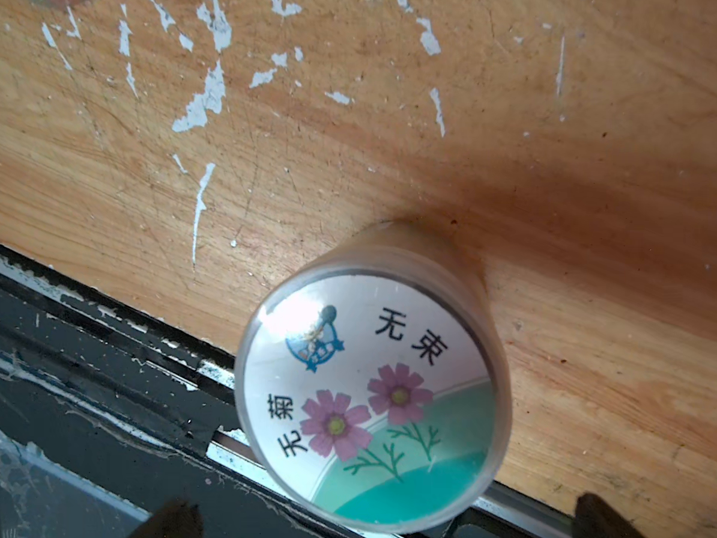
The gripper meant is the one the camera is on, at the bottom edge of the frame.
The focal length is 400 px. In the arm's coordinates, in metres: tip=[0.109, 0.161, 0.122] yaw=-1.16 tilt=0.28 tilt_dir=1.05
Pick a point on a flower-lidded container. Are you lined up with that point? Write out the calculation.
Flower-lidded container: pixel (373, 398)
Where the gripper would land: (400, 449)
Error right in the image ≈ -0.008 m
Error up in the image ≈ 0.015 m
Image right, in the arm's axes = (cos(yaw), sin(yaw)) = (cos(-1.16), sin(-1.16)) = (0.399, -0.917)
Image up, in the arm's axes = (-sin(yaw), cos(yaw)) = (0.917, 0.399)
Move = error right × image right + error up × image up = -0.008 × (0.399, -0.917) + 0.015 × (0.917, 0.399) = (0.011, 0.013) m
Target = tip + move = (0.109, 0.161) + (0.011, 0.013) = (0.120, 0.174) m
Length of the move = √(0.011² + 0.013²) = 0.017 m
Lined up (within 0.02 m)? 0.017 < 0.02, so yes
